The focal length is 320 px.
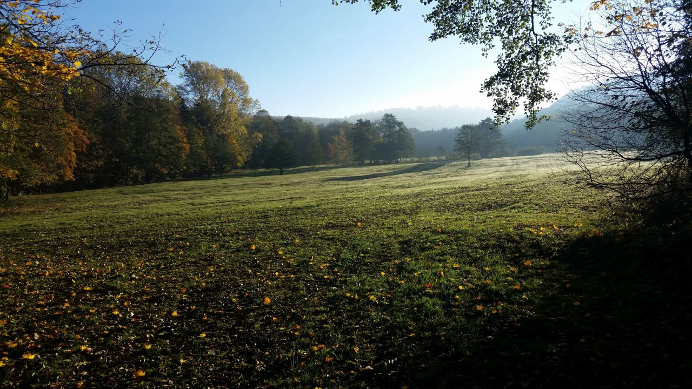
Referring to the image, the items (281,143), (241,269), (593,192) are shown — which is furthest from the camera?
(281,143)

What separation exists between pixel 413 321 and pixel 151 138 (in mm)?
51849

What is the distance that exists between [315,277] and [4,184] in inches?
1213

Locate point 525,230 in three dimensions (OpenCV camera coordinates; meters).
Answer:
(6.35, 1.29, 11.28)

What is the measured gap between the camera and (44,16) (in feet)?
18.6

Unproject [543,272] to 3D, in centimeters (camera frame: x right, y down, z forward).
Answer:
(509, 200, 825)

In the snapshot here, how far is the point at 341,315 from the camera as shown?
23.0 feet

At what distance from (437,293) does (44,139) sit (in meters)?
34.9

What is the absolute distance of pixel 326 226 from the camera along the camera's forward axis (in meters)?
15.0

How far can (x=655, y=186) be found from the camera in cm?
809

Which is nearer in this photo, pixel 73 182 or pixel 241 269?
pixel 241 269

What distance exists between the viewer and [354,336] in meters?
6.18

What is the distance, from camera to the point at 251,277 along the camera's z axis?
9.29m

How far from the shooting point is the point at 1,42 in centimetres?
624

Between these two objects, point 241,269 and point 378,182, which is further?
point 378,182

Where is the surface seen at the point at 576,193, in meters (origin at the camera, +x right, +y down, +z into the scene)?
(12.17, -0.04, 16.86)

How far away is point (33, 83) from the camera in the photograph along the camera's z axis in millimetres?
6102

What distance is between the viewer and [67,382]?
497cm

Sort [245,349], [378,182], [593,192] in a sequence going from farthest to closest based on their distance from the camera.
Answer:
[378,182]
[593,192]
[245,349]

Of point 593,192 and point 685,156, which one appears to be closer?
point 685,156

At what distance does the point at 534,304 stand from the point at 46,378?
29.1 feet

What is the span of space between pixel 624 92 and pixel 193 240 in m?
15.0

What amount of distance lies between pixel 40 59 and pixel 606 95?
40.7 ft
